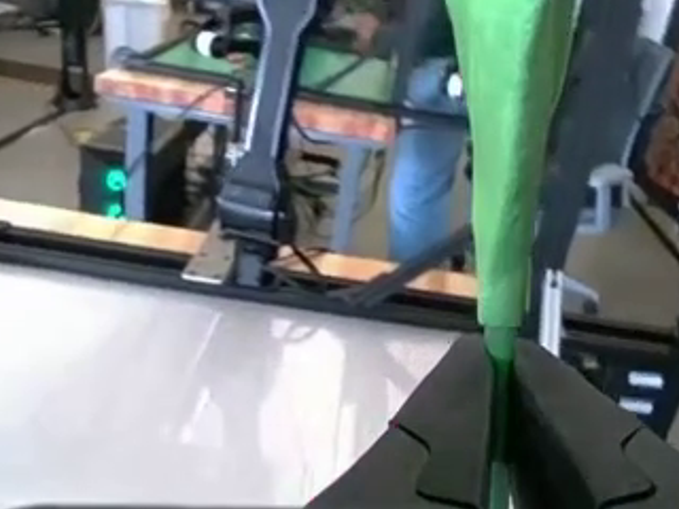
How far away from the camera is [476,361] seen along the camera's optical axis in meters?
0.093

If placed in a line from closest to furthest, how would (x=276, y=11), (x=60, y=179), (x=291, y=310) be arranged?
(x=276, y=11) < (x=291, y=310) < (x=60, y=179)

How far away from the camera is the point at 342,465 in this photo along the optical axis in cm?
64.2

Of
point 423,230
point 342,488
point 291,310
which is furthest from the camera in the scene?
point 423,230

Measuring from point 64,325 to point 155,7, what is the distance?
419.4 centimetres

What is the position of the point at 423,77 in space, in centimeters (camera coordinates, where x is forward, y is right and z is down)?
(192.4, 24.1, -49.8)

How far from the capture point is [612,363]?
2.857ft

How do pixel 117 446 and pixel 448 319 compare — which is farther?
pixel 448 319

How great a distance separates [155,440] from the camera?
647 millimetres

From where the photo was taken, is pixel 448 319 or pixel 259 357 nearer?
pixel 259 357

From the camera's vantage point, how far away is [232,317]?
2.786ft

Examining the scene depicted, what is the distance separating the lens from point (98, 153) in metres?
2.389

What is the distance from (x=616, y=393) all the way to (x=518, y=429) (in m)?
0.886

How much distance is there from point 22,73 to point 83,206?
8.679 ft

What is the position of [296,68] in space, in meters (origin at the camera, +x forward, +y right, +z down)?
(0.789, -0.046, -0.209)

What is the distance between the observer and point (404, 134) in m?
2.062

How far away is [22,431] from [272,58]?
447 mm

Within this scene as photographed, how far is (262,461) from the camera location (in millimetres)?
635

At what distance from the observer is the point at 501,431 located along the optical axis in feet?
0.292

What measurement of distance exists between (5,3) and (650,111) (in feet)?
15.840

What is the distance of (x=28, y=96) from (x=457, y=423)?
469.7 cm

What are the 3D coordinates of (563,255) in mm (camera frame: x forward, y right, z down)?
(820, 277, 1)

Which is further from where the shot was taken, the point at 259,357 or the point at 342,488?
the point at 259,357
